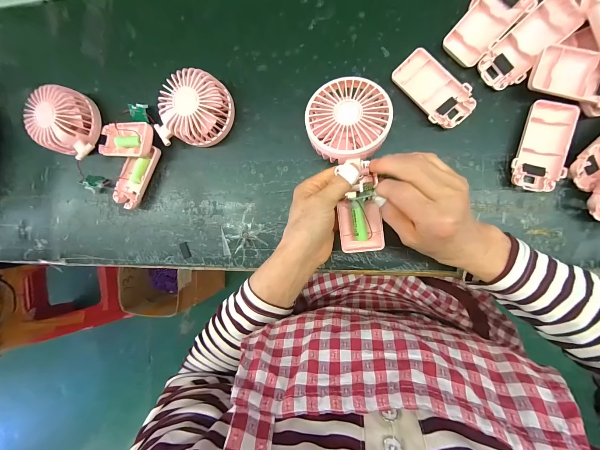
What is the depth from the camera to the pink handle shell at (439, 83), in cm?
30.0
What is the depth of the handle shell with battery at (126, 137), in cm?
35.6
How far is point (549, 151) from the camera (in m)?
0.279
